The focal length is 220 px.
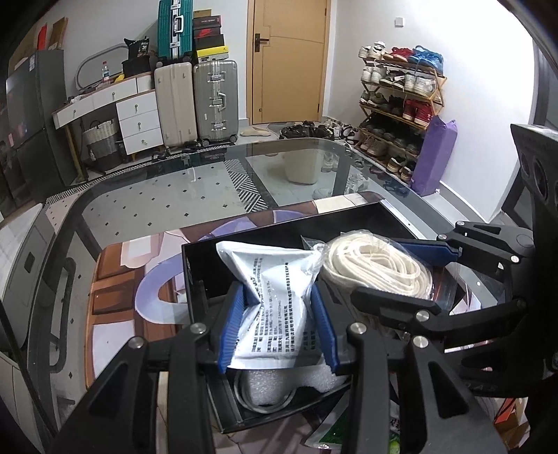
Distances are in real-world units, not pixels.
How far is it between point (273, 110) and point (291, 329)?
246.0 cm

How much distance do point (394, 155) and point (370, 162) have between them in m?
1.338

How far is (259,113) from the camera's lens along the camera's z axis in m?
2.089

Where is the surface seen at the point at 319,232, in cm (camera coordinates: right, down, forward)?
(3.4, 0.0, 17.1)

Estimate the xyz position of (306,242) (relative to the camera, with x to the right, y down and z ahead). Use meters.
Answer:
(0.022, 0.008, 0.165)

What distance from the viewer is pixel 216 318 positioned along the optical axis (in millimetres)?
84

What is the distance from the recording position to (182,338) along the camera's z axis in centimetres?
6.8

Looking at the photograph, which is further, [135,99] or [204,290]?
[135,99]

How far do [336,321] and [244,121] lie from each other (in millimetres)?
2393

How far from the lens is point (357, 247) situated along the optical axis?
0.458 feet

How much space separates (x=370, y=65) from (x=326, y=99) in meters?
1.059

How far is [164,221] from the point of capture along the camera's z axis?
885 millimetres

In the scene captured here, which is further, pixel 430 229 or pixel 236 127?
pixel 236 127

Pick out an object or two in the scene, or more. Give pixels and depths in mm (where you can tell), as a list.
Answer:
- white printed pouch (272, 279): 129 mm
- glass counter (174, 196)
- black tray (349, 217): 176 mm

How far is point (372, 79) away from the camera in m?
1.190

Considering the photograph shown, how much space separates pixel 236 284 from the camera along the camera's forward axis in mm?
114

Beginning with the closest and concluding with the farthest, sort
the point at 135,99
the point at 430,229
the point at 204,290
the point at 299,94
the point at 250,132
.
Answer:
the point at 204,290 < the point at 430,229 < the point at 135,99 < the point at 250,132 < the point at 299,94

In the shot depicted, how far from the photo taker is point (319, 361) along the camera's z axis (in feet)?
0.341
